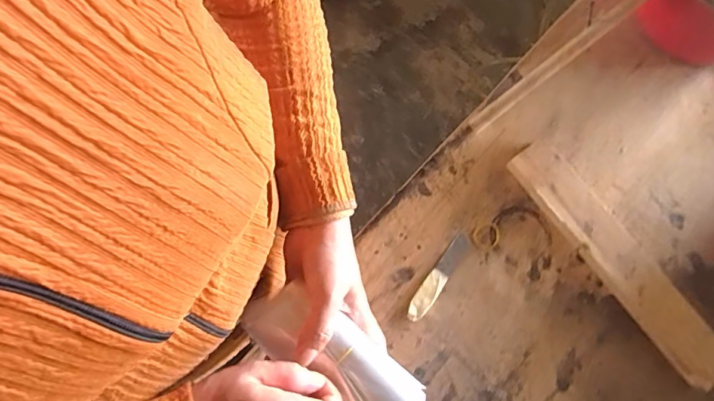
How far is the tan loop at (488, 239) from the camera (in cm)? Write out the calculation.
Edge pixels: (470, 235), (500, 235)
Actual size ≈ 3.3 cm
Apparent size = 500 − 470 = 30 px
Focal length ≈ 460 px
Depth = focal length × actual size / apparent size = 460 × 3.3 / 30 = 50.6 cm
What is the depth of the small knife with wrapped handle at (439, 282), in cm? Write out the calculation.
Edge pixels: (466, 237), (409, 320)
Actual size ≈ 10.9 cm
Apparent size = √((466 − 409)² + (320 − 237)²) = 101 px
Depth = focal length × actual size / apparent size = 460 × 10.9 / 101 = 49.6 cm
